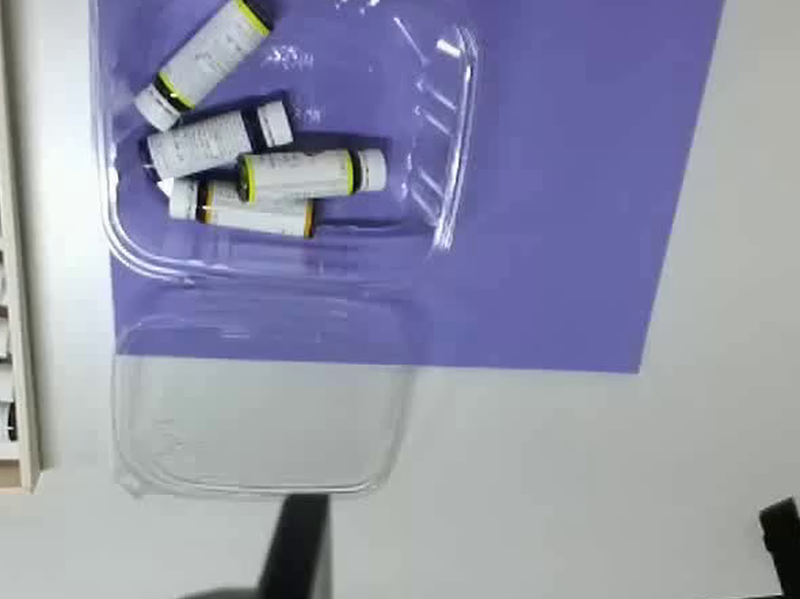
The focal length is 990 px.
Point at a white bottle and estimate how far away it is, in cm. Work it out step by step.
Position in the image: (228, 37)
Edge pixels: (147, 118), (258, 7)
Size in the image = √((258 - 147)² + (118 - 7)²) = 157 px
Actual size ≈ 7.8 cm
Distance = focal length × actual size / size in the image = 990 × 7.8 / 157 = 49.2 cm
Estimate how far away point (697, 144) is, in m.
0.58
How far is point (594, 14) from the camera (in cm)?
53.2
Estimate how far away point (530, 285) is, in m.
0.60
